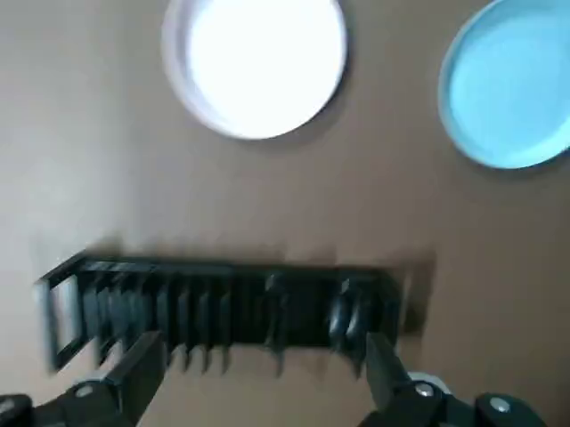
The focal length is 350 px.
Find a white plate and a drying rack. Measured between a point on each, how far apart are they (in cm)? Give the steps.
White plate: pixel (256, 62), depth ≈ 38.0 cm
Drying rack: pixel (232, 308), depth ≈ 43.3 cm
Gap in the image plane ≈ 28.8 cm
Depth gap = 43.3 - 38.0 = 5.3 cm
Distance = √(gap in the image plane² + depth gap²) = √(28.8² + 5.3²) = 29.3 cm
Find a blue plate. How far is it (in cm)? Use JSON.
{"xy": [508, 84], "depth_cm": 38.9}
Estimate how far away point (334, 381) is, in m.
0.494
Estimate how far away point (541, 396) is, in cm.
50.5
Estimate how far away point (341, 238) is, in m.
0.437
